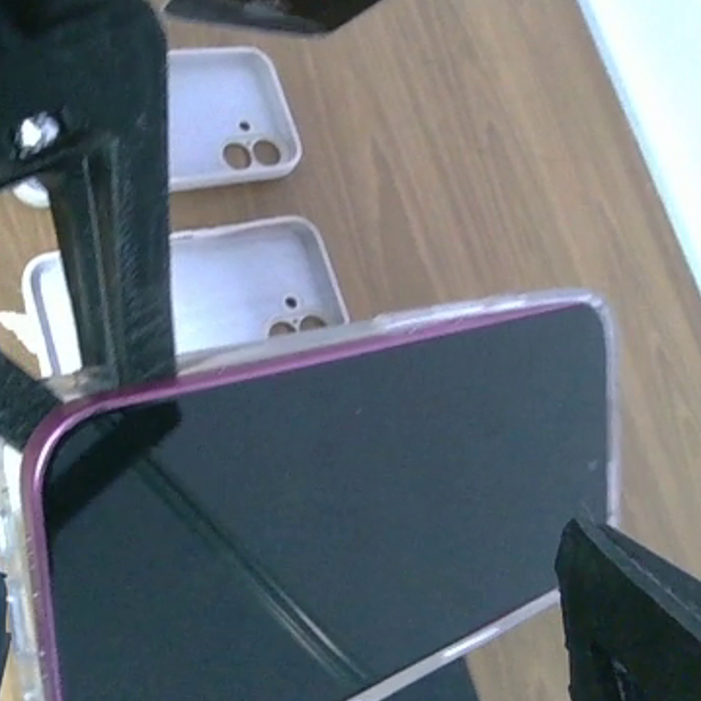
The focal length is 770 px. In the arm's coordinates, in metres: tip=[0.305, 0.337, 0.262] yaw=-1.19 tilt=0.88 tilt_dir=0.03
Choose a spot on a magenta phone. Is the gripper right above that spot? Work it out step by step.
Magenta phone: at (272, 539)
Spot straight below the gripper: (196, 575)
Offset right in the image ≈ 0.015 m
Offset up in the image ≈ 0.006 m
Image right, in the arm's axes = (cos(yaw), sin(yaw)) = (cos(-1.19), sin(-1.19)) = (0.372, -0.928)
Image up, in the arm's axes = (-sin(yaw), cos(yaw)) = (0.928, 0.372)
Move = offset right * image right + offset up * image up = 0.015 * (0.372, -0.928) + 0.006 * (0.928, 0.372) = (0.011, -0.012) m
Goal = tip + move = (0.305, 0.337) + (0.011, -0.012) = (0.316, 0.325) m
Distance to move = sqrt(0.011^2 + (-0.012)^2) = 0.016 m
Lined up (within 0.02 m)? 0.016 < 0.02, so yes
